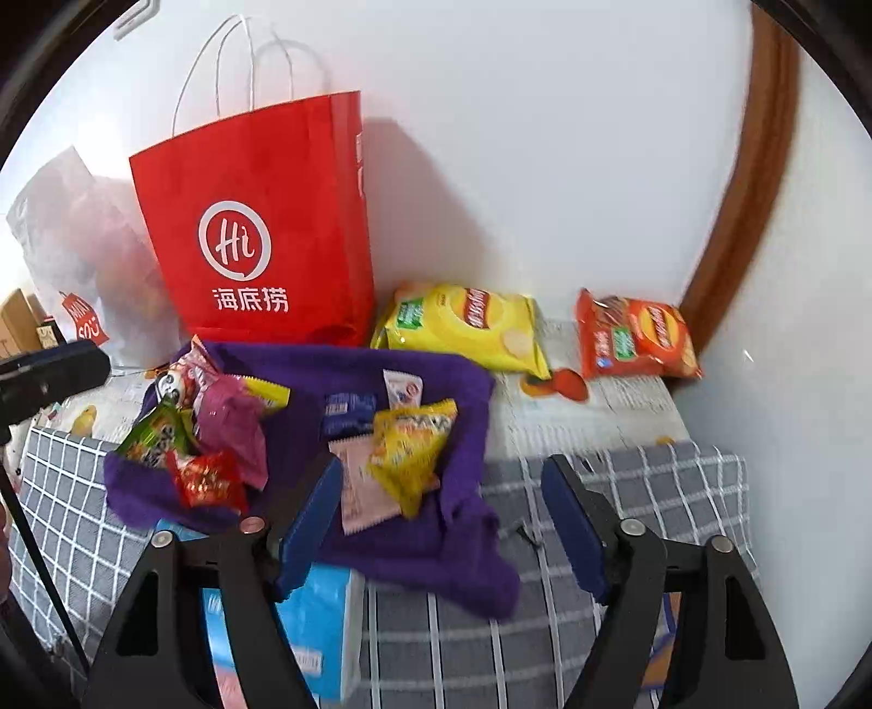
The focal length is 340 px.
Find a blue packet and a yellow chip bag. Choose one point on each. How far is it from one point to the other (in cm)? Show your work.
Blue packet: pixel (349, 414), depth ~ 28.9 cm
Yellow chip bag: pixel (489, 328), depth ~ 35.7 cm
Offset in the image plane ~ 15.7 cm
Depth offset = 35.7 - 28.9 = 6.8 cm
Total distance = sqrt(offset in the image plane**2 + depth offset**2) = sqrt(15.7**2 + 6.8**2) = 17.1 cm
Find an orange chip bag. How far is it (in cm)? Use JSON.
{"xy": [625, 336], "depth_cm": 36.5}
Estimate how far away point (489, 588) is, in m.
0.188
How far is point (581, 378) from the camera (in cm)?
37.2
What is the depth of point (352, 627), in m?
0.151
